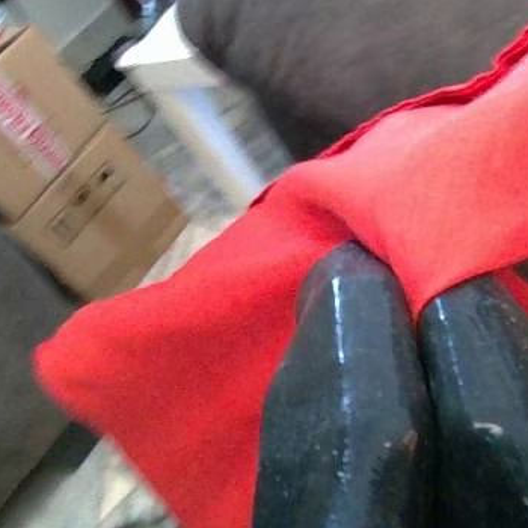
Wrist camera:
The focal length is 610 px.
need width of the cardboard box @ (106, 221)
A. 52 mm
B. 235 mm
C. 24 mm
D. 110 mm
B.
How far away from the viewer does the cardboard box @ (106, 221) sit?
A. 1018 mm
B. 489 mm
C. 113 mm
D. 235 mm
A.
